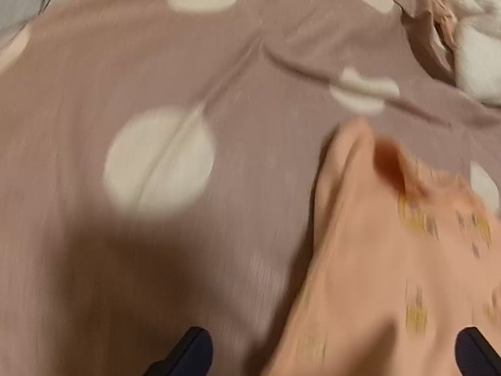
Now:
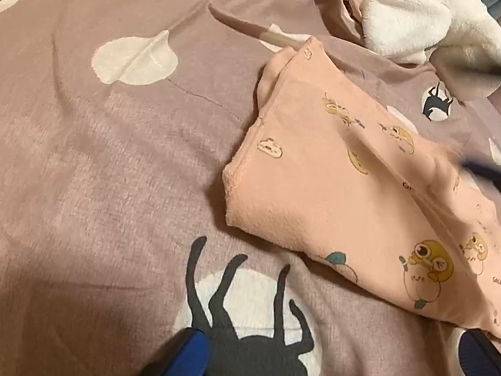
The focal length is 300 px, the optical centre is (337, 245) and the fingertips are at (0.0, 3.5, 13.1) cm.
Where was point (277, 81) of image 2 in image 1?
[339, 190]
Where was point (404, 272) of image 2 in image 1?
out of view
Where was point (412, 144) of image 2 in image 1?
[488, 239]
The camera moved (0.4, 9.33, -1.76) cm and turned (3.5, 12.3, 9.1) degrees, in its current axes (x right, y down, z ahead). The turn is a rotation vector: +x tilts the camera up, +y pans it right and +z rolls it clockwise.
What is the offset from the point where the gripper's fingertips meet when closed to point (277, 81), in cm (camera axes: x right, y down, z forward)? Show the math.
In image 1: (339, 190)
Lens distortion: too large to triangulate
Depth ≈ 17.5 cm
Right of the camera ≈ -4.0 cm
Down from the camera ≈ -10.9 cm
Offset = (right, down, depth) - fingertips = (-4.0, -10.9, 17.5) - (0.0, 3.5, 13.1) = (-4.0, -14.4, 4.4) cm
Would the fingertips close on that exact spot? no
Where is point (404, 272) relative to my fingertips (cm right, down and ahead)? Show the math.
In image 1: out of view, so can't triangulate
Depth ≈ 16.7 cm
Right of the camera = (x - centre x) * depth / focal length = (404 - 337) * 16.7 / 300 = 3.7 cm
Down from the camera = (y - centre y) * depth / focal length = (272 - 245) * 16.7 / 300 = 1.5 cm
Offset = (right, down, depth) - fingertips = (3.7, 1.5, 16.7) - (0.0, 3.5, 13.1) = (3.7, -2.0, 3.6) cm
Would the fingertips close on that exact spot? no
